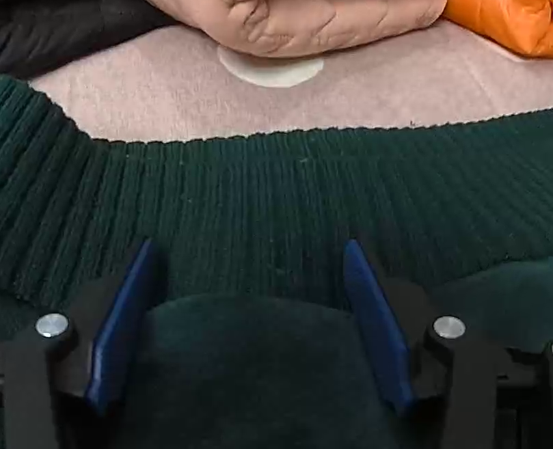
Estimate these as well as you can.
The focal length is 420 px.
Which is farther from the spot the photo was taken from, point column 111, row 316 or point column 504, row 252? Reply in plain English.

Point column 504, row 252, it's more distant.

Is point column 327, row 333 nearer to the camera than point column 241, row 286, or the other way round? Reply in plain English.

Point column 327, row 333 sits closer.

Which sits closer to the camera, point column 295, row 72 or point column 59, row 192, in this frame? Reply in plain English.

Looks like point column 59, row 192.

